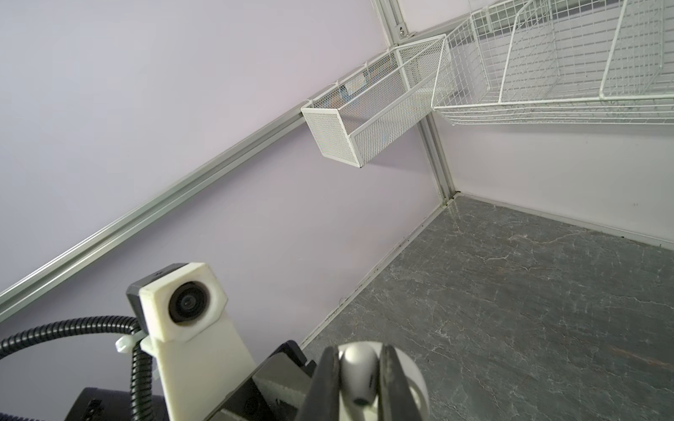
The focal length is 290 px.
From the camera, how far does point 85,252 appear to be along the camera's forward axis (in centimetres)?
44.6

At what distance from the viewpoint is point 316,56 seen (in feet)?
1.885

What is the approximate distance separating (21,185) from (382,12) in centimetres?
67.6

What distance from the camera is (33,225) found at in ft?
1.391

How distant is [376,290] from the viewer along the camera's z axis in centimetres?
64.1

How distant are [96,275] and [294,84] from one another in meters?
0.447

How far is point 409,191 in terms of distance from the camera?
2.443ft

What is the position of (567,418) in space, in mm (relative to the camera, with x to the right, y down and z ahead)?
(280, 236, 335)

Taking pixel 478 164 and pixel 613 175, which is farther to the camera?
pixel 478 164

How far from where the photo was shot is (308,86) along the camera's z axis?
22.71 inches

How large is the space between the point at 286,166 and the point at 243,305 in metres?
0.273

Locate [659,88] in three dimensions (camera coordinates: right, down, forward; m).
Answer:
(0.421, -0.148, 0.341)

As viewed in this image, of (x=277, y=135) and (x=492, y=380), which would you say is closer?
(x=492, y=380)

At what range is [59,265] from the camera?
0.430m

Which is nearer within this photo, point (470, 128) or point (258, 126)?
point (258, 126)

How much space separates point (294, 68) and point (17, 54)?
378mm

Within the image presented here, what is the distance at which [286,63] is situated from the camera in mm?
549
